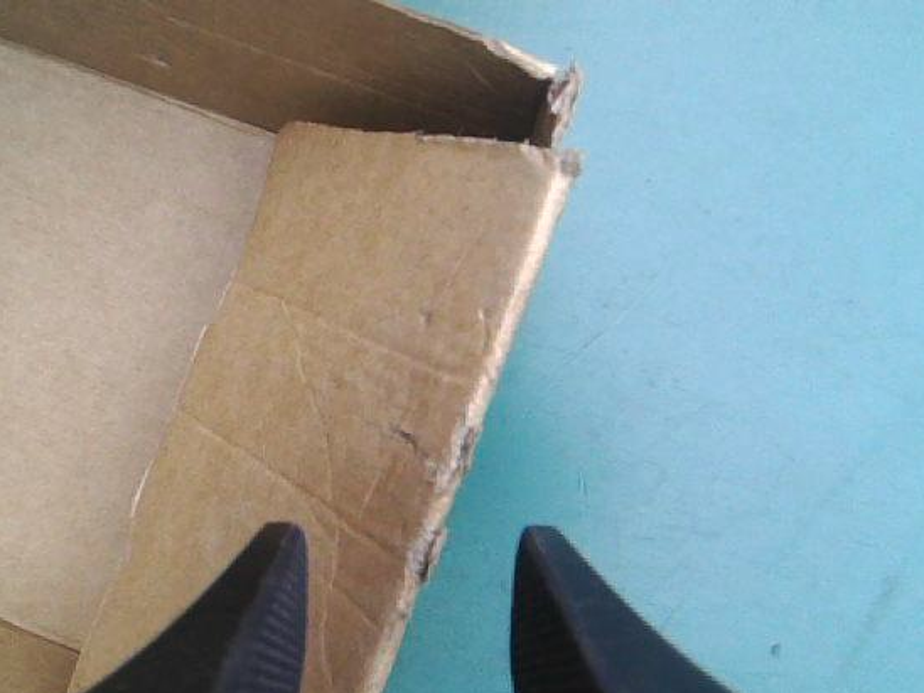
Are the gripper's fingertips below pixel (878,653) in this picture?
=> no
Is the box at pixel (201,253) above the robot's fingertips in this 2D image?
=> yes
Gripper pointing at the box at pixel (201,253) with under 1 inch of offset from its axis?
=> no
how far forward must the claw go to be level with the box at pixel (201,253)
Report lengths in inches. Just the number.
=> 6.0
